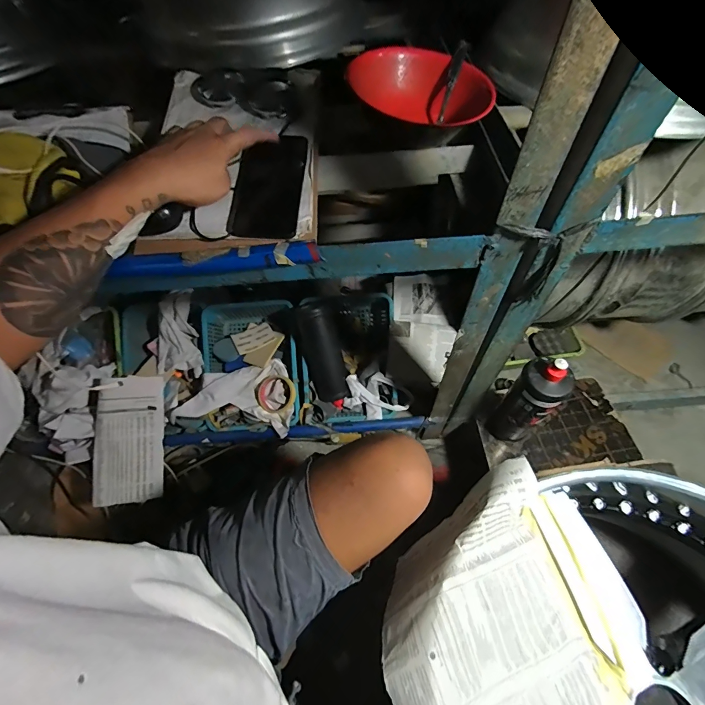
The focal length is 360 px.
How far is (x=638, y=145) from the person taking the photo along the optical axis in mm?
307

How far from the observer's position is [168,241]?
1.487 ft

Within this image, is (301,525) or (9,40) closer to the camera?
(301,525)

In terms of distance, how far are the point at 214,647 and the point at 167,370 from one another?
71.3 centimetres

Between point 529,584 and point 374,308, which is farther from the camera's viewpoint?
point 374,308

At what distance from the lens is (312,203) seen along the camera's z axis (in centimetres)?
46.4

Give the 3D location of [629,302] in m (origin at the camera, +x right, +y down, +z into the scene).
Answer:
(0.634, -0.114, 0.830)

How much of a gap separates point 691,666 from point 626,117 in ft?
1.977

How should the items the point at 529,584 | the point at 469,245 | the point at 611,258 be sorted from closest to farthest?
the point at 469,245, the point at 529,584, the point at 611,258

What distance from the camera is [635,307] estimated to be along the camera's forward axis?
0.844 metres

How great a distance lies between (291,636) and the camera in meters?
0.467

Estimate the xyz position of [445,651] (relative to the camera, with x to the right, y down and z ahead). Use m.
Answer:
(0.106, 0.341, 0.415)

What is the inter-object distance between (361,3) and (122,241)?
2.532 feet

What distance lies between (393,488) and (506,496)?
0.182 metres

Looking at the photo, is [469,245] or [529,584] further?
[529,584]

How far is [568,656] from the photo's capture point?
435 mm

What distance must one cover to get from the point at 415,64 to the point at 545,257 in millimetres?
371

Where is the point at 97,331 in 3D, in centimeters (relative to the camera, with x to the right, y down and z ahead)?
(-64.9, -5.3, 92.3)

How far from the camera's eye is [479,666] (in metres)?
0.414

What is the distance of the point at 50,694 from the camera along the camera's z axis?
0.539ft

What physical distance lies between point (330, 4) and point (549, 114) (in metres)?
0.664

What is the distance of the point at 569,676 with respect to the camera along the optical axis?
0.426m

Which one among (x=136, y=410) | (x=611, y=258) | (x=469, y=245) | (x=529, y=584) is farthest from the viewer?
(x=136, y=410)
